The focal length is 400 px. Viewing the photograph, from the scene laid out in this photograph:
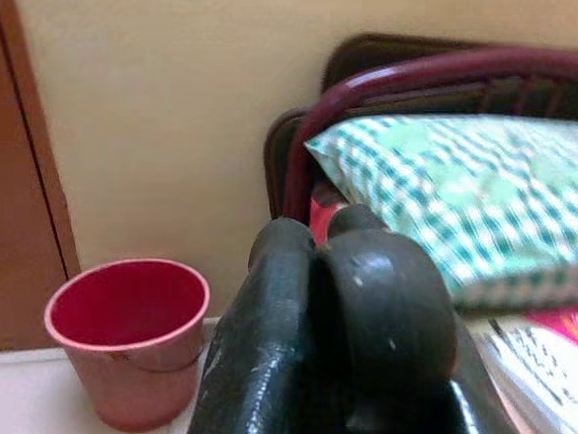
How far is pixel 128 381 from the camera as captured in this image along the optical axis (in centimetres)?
76.6

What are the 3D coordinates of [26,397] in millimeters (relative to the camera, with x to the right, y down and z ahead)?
(-584, 403, 912)

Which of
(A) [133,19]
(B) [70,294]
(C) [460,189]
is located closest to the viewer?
(C) [460,189]

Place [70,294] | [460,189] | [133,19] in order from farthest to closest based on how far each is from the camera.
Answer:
[70,294]
[133,19]
[460,189]

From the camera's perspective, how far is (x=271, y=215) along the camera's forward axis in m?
0.875

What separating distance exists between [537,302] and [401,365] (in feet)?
1.419

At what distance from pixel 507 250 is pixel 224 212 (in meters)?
0.613

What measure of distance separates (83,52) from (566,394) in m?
0.815

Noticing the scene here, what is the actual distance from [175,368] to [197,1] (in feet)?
2.223

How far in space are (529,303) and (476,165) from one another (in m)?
0.166

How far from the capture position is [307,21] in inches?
28.15

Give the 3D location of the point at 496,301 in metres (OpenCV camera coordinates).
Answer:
(0.212, 0.085, 0.404)

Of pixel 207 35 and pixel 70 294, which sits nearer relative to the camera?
pixel 207 35

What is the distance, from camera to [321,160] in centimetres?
66.4

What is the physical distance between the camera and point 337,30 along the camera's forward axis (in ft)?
2.392

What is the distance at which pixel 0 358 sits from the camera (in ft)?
3.240

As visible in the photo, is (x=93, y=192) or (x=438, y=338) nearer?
(x=438, y=338)

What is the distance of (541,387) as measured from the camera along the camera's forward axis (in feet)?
1.128

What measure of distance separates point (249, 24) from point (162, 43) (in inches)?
6.09

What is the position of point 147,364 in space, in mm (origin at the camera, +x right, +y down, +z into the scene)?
(-260, 271, 748)

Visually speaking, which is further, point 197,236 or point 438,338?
point 197,236

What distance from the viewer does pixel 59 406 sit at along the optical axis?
899 mm

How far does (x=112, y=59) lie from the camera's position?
2.315 feet
